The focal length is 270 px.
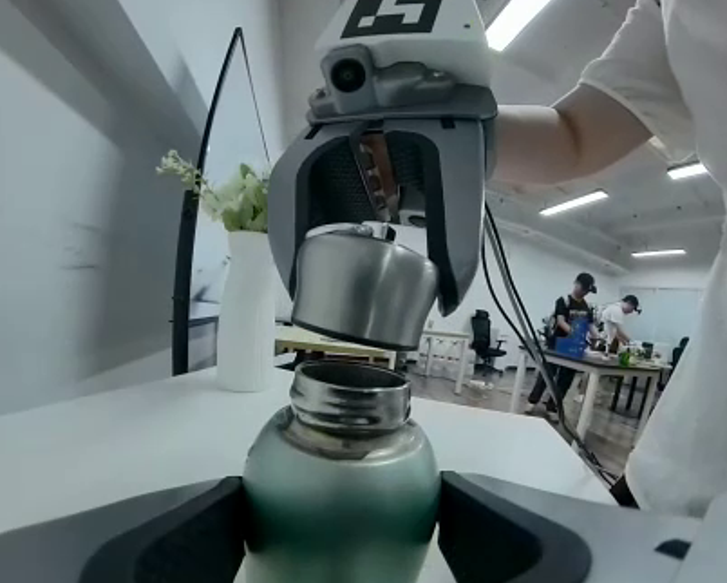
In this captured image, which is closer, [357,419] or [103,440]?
[357,419]

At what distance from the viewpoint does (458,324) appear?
553.6 cm

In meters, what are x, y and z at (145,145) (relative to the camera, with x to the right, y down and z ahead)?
(-0.743, -0.548, 0.756)

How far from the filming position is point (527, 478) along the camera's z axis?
219mm

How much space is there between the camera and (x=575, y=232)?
5.503 metres

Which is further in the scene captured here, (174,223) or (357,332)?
(174,223)

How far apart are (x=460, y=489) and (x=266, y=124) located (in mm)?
2836

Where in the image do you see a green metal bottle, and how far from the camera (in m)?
[342, 527], 0.063 m

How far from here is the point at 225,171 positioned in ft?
2.658

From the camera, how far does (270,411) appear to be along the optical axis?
326mm

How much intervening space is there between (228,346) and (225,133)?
743 millimetres

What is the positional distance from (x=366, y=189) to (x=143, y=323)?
110.2cm

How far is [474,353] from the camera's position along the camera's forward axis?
5258 mm

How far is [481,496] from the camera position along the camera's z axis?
0.070 meters

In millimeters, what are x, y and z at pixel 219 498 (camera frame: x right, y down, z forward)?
(-46, 66, 65)

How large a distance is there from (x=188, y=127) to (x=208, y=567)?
1.206 metres

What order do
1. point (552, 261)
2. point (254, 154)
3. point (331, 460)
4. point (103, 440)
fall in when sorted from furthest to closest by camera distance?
1. point (552, 261)
2. point (254, 154)
3. point (103, 440)
4. point (331, 460)

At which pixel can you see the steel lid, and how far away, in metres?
(357, 286), 0.078 metres

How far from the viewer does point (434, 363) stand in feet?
16.373
